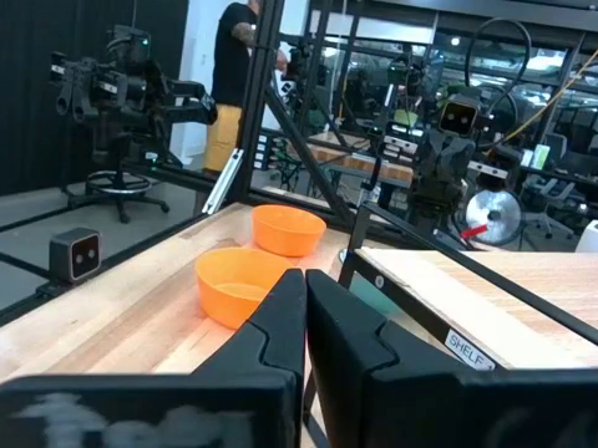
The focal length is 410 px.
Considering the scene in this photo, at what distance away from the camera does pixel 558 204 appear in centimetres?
411.0

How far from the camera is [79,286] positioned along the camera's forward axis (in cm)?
42.4

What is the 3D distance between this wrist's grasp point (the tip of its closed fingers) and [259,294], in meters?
0.39

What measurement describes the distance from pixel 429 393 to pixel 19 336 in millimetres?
394

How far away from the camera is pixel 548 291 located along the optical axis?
28.6cm

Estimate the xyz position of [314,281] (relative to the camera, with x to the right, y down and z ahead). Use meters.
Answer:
(0.004, 0.014, 0.098)

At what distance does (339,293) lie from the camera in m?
0.09

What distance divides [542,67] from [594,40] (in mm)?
413

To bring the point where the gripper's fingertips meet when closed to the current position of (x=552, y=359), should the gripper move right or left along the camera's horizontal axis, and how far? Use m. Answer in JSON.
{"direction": "right", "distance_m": 0.116}

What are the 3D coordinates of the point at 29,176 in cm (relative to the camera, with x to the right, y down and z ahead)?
(-178.3, -31.8, 256.7)

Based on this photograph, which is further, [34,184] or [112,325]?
[34,184]

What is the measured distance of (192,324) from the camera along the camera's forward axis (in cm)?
41.0

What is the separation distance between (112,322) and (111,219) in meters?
2.54

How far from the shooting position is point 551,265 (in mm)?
347

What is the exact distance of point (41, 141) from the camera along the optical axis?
8.434 ft

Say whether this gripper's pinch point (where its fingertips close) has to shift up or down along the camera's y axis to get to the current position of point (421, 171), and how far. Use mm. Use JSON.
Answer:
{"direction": "up", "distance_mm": 91}

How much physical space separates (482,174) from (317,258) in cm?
26.3

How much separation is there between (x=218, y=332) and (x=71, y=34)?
2.90m

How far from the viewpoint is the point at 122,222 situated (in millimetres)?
2668

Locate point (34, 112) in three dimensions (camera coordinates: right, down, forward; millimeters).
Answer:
(-1679, -708, 2462)

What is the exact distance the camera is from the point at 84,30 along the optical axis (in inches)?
103.86

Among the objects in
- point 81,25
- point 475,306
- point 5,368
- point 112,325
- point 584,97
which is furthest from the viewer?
point 584,97

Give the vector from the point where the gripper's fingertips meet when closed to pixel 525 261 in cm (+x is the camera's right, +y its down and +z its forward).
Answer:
(17.9, 1.2, 22.9)

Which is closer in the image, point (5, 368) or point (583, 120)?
point (5, 368)

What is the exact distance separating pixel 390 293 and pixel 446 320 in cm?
4.2

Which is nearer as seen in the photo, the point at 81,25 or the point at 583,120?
the point at 81,25

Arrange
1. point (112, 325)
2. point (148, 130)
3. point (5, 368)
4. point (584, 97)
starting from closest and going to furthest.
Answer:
point (5, 368) → point (112, 325) → point (148, 130) → point (584, 97)
